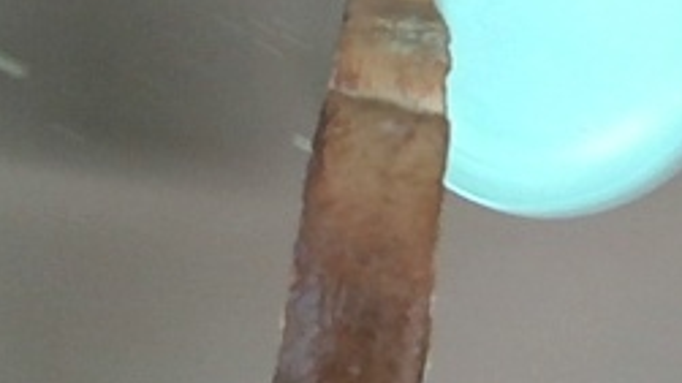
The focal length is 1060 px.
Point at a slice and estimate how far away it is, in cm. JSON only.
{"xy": [354, 335], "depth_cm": 12.7}
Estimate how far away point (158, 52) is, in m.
0.509
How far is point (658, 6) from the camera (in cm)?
55.5
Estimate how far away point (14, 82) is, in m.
0.498
